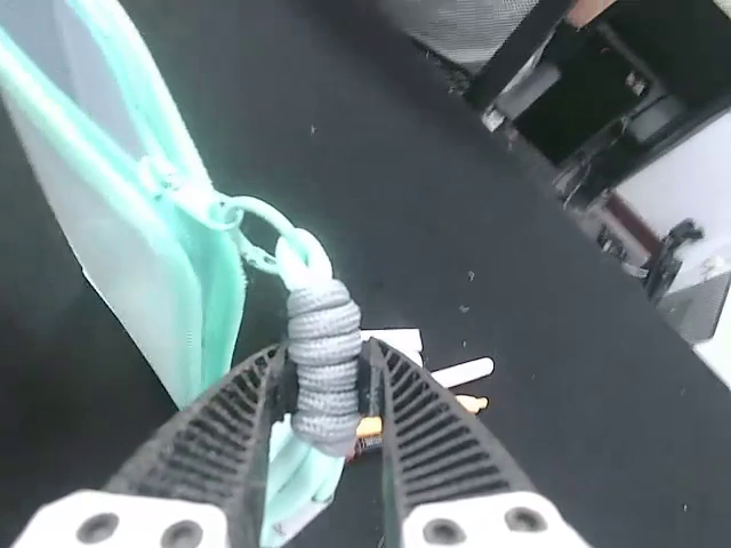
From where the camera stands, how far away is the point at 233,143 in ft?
1.324

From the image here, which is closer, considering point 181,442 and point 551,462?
point 181,442

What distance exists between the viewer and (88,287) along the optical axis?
0.317 metres

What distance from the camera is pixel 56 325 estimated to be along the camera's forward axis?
301 mm

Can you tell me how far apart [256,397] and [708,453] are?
0.506 metres

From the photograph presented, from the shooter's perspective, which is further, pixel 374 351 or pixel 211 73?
pixel 211 73

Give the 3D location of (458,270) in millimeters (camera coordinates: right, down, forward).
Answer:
(85, 3, 439)

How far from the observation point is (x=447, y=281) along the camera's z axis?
0.429 meters

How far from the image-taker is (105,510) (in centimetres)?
7.6

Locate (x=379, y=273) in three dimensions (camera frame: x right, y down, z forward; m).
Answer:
(0.016, 0.006, 0.406)

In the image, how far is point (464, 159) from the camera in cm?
49.8

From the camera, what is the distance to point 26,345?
291 millimetres

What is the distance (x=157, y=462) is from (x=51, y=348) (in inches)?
9.79

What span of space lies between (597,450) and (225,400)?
0.399 metres

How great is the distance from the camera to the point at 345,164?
1.439ft

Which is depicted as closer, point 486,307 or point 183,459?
point 183,459

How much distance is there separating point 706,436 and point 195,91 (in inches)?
21.09
